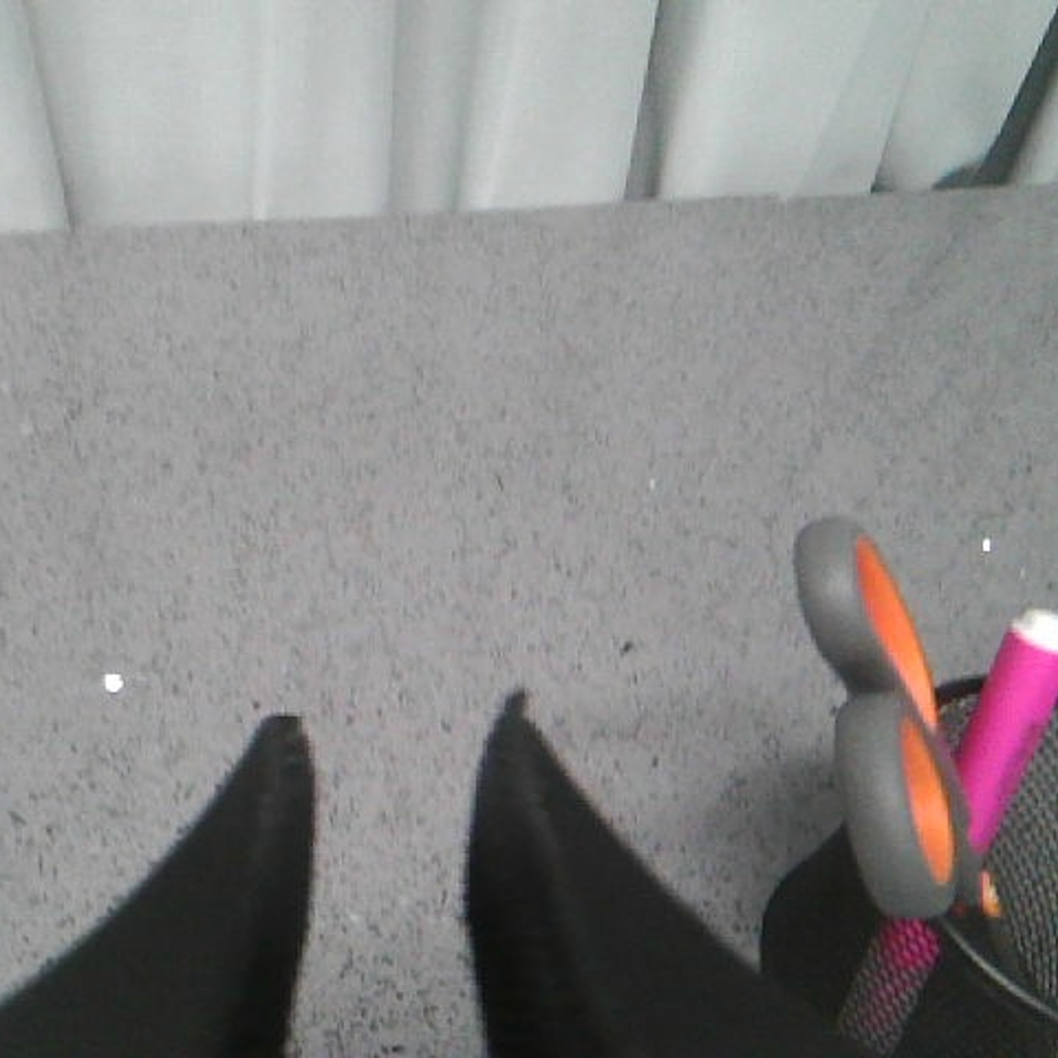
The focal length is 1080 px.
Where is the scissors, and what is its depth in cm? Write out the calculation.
Pixel: (907, 805)
Edge pixels: (837, 518), (929, 915)
Apparent span = √((929 - 837)² + (915 - 518)²) = 408 px
True span ≈ 7.4 cm
Depth = focal length × true span / apparent span = 1080 × 7.4 / 408 = 19.6 cm
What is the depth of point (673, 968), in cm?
7.0
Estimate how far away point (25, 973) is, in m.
0.295
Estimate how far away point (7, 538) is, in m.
0.391
